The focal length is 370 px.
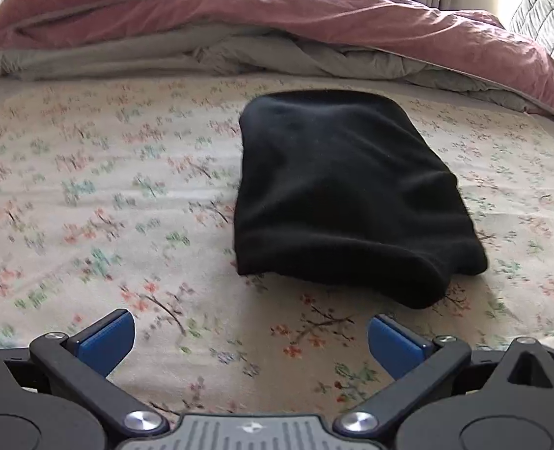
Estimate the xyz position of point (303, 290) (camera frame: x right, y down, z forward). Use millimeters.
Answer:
(20, 47, 261)

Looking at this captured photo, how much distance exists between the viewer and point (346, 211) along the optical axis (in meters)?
0.280

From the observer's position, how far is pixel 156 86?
59.8 cm

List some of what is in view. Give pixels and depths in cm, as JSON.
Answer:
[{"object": "black pants", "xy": [342, 189], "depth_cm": 29.0}, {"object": "floral bedsheet", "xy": [67, 199], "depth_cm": 32.3}]

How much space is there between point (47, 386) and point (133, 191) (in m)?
0.287

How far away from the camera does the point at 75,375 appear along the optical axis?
70 mm

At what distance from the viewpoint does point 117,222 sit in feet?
0.990

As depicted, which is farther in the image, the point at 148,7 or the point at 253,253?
the point at 148,7

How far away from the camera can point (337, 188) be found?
0.947ft

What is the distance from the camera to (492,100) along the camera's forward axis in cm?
74.3

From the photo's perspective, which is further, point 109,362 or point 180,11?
point 180,11

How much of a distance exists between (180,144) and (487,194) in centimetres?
38.3

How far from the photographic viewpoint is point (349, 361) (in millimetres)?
218

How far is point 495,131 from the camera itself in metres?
0.594

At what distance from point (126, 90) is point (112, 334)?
0.584m

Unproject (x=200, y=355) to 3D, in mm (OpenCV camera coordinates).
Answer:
(-46, 80, 210)

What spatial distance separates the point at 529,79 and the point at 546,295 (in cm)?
72.4

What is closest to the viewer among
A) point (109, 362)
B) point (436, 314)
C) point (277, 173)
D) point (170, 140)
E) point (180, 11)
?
point (109, 362)
